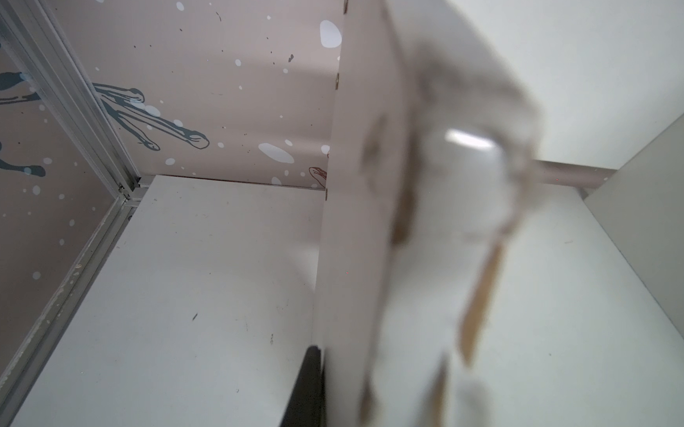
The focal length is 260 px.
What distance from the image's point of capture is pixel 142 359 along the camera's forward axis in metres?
0.312

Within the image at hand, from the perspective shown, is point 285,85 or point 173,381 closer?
point 173,381

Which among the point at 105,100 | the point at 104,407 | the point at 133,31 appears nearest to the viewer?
the point at 104,407

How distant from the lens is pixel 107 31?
340 millimetres

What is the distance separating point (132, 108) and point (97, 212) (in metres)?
0.178

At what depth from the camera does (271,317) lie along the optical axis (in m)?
0.357

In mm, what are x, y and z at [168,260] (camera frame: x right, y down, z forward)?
(-250, 63, 386)

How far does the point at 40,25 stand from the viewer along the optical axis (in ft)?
1.044

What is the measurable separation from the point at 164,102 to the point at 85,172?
0.547 ft

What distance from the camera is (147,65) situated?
0.370m

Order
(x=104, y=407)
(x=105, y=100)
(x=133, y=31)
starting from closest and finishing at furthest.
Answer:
(x=104, y=407) → (x=133, y=31) → (x=105, y=100)

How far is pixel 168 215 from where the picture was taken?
0.431 metres

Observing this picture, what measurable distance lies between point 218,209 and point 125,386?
0.243 meters

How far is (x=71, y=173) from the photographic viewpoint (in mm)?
400

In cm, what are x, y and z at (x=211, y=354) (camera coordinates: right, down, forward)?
(-15.7, 15.9, 32.3)

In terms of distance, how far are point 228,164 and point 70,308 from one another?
0.292m

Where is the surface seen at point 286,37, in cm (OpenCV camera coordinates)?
(-7.4, -22.2, 35.5)

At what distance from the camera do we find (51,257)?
378 millimetres

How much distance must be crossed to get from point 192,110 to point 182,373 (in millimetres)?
346

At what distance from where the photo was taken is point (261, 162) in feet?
1.615

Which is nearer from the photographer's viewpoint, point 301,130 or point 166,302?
point 166,302

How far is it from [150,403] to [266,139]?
0.364m

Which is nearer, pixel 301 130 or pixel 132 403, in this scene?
pixel 132 403
